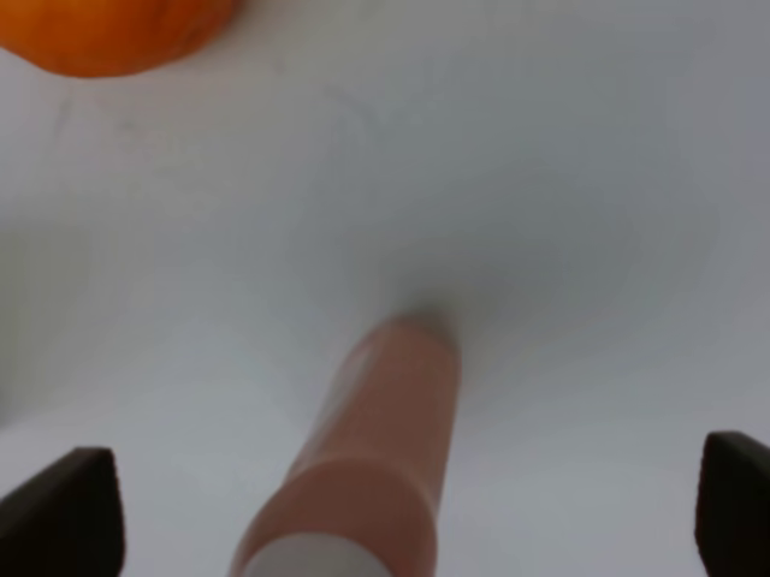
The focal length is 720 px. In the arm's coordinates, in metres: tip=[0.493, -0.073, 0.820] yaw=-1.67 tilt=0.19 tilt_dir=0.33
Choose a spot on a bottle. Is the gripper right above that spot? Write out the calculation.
Bottle: at (374, 446)
Spot straight below the gripper: (422, 333)
Offset right in the image ≈ -0.008 m
Offset up in the image ≈ -0.007 m
Image right, in the arm's axes = (cos(yaw), sin(yaw)) = (cos(-1.67), sin(-1.67)) = (-0.099, -0.995)
Image up, in the arm's axes = (-sin(yaw), cos(yaw)) = (0.995, -0.099)
Move = offset right × image right + offset up × image up = -0.008 × (-0.099, -0.995) + (-0.007) × (0.995, -0.099) = (-0.006, 0.009) m
Target = tip + move = (0.493, -0.073) + (-0.006, 0.009) = (0.487, -0.064) m
Length of the move = √((-0.006)² + 0.009²) = 0.011 m
Lined up (within 0.02 m)? 0.011 < 0.02, so yes
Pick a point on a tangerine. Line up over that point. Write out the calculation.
Tangerine: at (107, 29)
Spot straight below the gripper: (422, 333)
Offset right in the image ≈ -0.065 m
Offset up in the image ≈ 0.077 m
Image right, in the arm's axes = (cos(yaw), sin(yaw)) = (cos(-1.67), sin(-1.67)) = (-0.099, -0.995)
Image up, in the arm's axes = (-sin(yaw), cos(yaw)) = (0.995, -0.099)
Move = offset right × image right + offset up × image up = -0.065 × (-0.099, -0.995) + 0.077 × (0.995, -0.099) = (0.083, 0.057) m
Target = tip + move = (0.493, -0.073) + (0.083, 0.057) = (0.576, -0.016) m
Length of the move = √(0.083² + 0.057²) = 0.101 m
Lined up before moving (within 0.02 m)? 0.101 ≥ 0.02, so no
